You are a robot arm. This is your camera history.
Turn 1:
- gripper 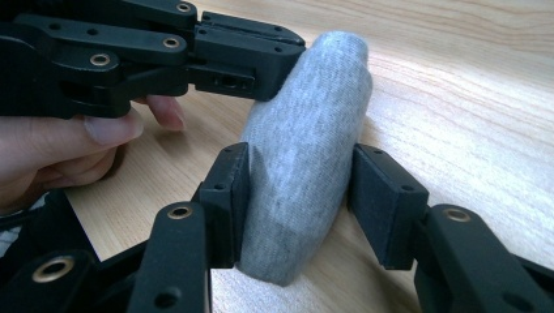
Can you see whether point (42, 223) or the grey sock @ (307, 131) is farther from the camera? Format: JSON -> {"answer": "point (42, 223)"}
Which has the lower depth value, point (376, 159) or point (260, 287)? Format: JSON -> {"answer": "point (376, 159)"}
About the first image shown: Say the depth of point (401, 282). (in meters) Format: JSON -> {"answer_m": 0.091}
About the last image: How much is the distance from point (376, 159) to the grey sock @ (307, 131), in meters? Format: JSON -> {"answer_m": 0.021}
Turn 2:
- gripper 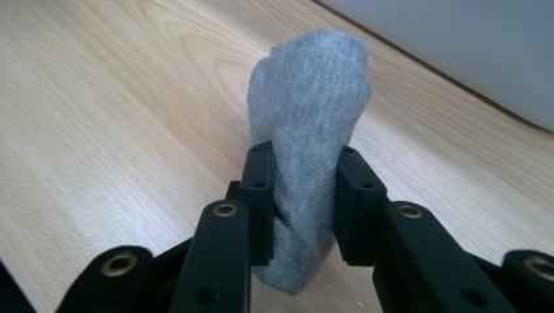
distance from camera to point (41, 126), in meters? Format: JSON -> {"answer_m": 0.149}
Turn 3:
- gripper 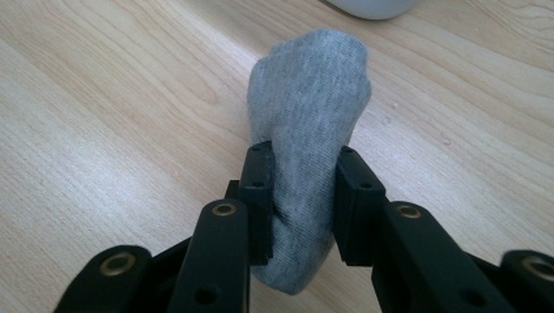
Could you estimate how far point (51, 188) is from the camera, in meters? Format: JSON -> {"answer_m": 0.134}
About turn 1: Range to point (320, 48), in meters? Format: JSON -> {"answer_m": 0.087}
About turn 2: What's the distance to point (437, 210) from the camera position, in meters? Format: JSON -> {"answer_m": 0.130}
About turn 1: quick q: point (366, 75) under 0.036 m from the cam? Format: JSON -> {"answer": false}
